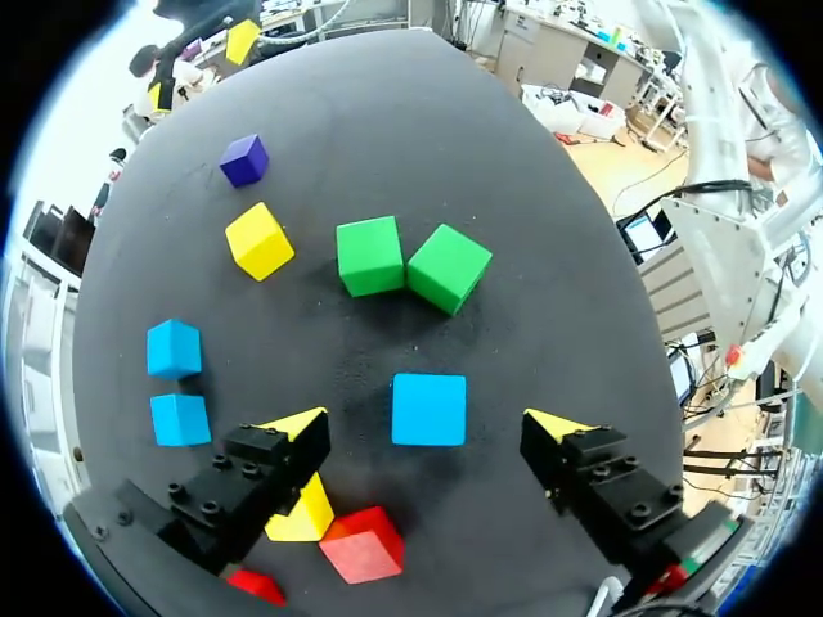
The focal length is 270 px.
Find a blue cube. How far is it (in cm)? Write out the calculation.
Location: (427, 409)
Edges: (391, 410), (467, 410)
Span in pixels = 467 - 391 = 76 px
Real span ≈ 3.1 cm
Distance from the camera = focal length · real span / span in pixels = 270 · 3.1 / 76 = 11.0 cm
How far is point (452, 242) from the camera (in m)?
0.13
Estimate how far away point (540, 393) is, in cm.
14.0
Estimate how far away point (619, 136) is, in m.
1.40
